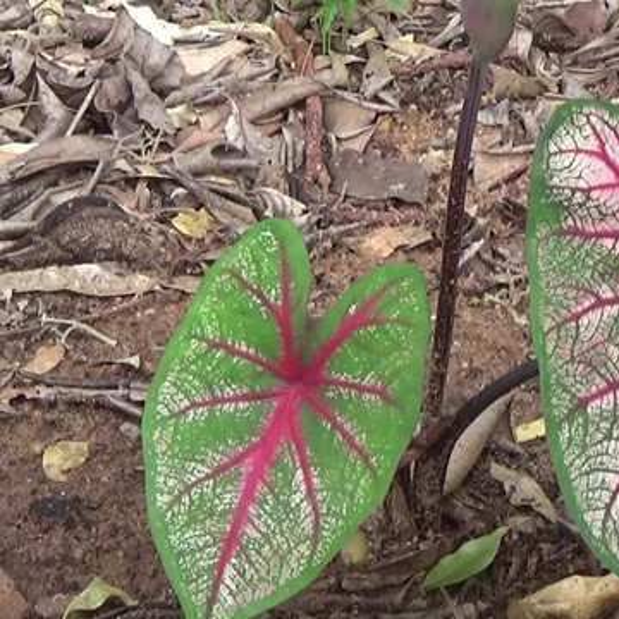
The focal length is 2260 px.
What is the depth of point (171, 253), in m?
1.029
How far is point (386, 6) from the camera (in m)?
1.170
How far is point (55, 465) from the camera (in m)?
0.931
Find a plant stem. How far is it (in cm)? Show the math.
Position in the image: (453, 245)
Endpoints: (432, 416), (473, 62)
Apparent size = √((473 - 432)² + (416 - 62)²) = 356 px
Actual size ≈ 13.0 cm
Depth = focal length × actual size / apparent size = 2260 × 13.0 / 356 = 82.5 cm
